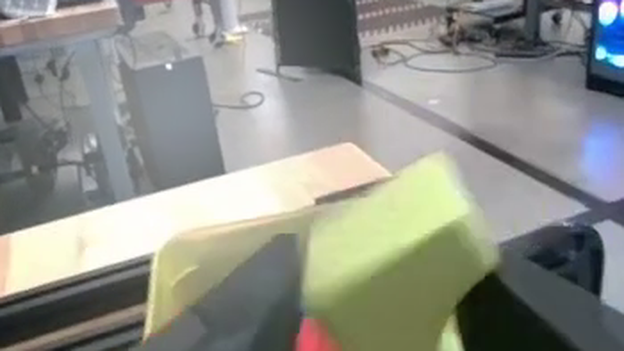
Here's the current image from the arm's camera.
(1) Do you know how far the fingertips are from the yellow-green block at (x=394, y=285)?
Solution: 2.6 cm
